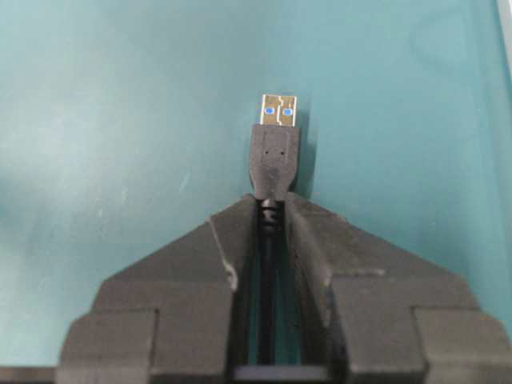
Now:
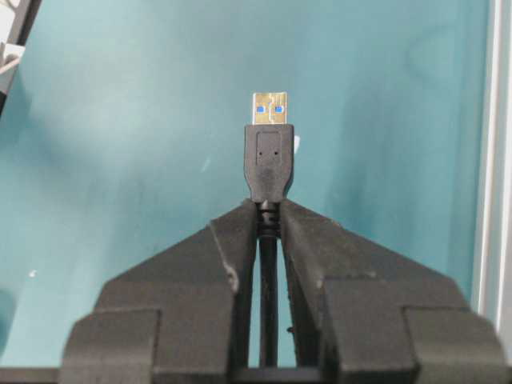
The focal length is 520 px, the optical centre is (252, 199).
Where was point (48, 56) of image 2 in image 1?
out of view
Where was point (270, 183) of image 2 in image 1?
moved
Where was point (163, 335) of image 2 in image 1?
on the gripper
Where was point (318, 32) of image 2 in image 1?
out of view
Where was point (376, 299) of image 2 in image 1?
on the gripper
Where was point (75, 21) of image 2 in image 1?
out of view
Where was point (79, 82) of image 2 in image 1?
out of view
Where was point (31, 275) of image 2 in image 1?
out of view
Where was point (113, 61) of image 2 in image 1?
out of view
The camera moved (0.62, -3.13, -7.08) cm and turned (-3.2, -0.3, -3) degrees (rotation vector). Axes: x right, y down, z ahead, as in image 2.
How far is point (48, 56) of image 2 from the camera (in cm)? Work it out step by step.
Same point in image 1: out of view, so can't triangulate
Depth by eye ≈ 23.6 cm
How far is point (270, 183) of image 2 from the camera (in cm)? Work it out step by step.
Same point in image 1: it moved, so can't triangulate
Depth by eye ≈ 15.8 cm
